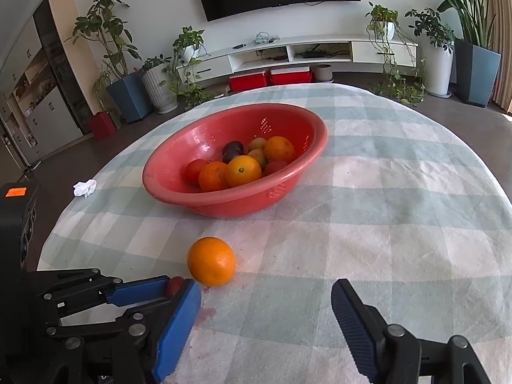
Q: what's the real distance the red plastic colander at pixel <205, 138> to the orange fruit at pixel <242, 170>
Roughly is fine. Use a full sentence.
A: The direct distance between the red plastic colander at pixel <205, 138> and the orange fruit at pixel <242, 170> works out to 0.12 meters.
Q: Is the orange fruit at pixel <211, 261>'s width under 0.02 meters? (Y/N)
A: N.
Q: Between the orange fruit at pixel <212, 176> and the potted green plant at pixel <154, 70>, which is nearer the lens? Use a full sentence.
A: When the potted green plant at pixel <154, 70> and the orange fruit at pixel <212, 176> are compared by distance to the camera, the closer is the orange fruit.
